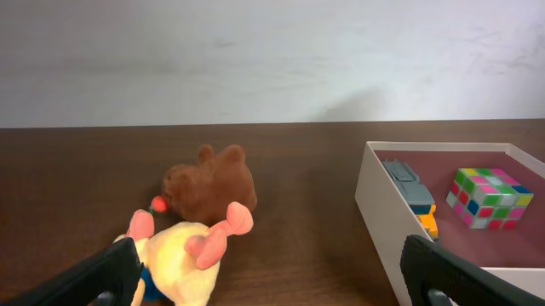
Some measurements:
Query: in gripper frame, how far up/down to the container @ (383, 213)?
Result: The gripper should go 11.8cm down.
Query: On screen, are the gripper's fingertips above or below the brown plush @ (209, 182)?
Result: In the image, the gripper's fingertips are below the brown plush @ (209, 182).
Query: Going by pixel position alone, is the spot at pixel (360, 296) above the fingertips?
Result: No.
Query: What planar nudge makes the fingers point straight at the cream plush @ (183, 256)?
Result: Just 7.6cm to the left and 10.8cm down.
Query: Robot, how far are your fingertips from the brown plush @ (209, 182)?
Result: Approximately 24.1cm.
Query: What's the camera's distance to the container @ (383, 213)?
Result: It's about 29.8cm away.
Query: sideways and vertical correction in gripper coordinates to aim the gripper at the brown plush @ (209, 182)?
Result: It's 7.5cm to the left and 10.1cm down.
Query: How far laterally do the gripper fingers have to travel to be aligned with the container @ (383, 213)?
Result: From here, 11.9cm to the right.
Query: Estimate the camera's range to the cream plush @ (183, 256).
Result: 23.3cm or so.
